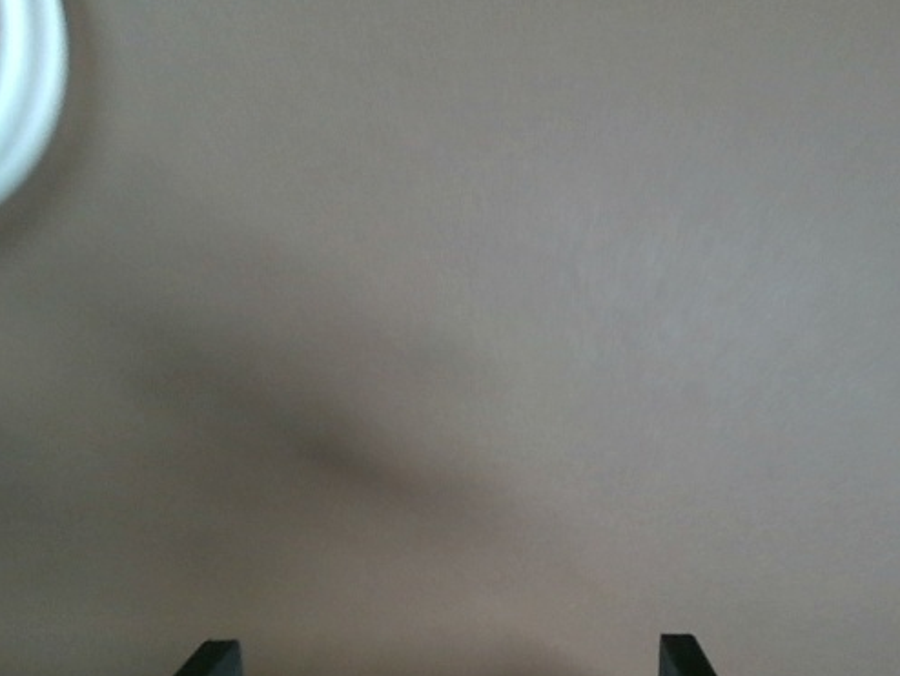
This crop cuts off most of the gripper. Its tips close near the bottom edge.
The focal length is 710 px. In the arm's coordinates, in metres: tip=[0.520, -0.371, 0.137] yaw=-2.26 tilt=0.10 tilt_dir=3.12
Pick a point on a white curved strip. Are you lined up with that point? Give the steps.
White curved strip: pixel (6, 133)
Going straight down, the gripper lands at: (454, 479)
Error right in the image ≈ -0.158 m
Error up in the image ≈ 0.140 m
Image right, in the arm's axes = (cos(yaw), sin(yaw)) = (cos(-2.26), sin(-2.26)) = (-0.636, -0.772)
Image up, in the arm's axes = (-sin(yaw), cos(yaw)) = (0.772, -0.636)
Move = error right · image right + error up · image up = -0.158 · (-0.636, -0.772) + 0.140 · (0.772, -0.636) = (0.209, 0.033) m
Target = tip + move = (0.520, -0.371) + (0.209, 0.033) = (0.729, -0.338) m
Distance to move = √(0.209² + 0.033²) = 0.212 m
Lined up (within 0.02 m)? 0.212 ≥ 0.02, so no
